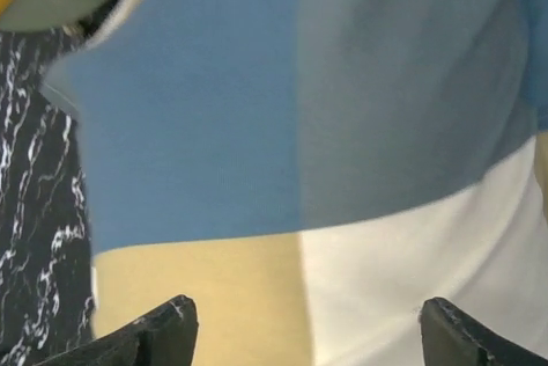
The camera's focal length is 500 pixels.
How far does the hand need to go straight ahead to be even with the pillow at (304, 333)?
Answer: 3 cm
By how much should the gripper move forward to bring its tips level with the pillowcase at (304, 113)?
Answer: 10 cm
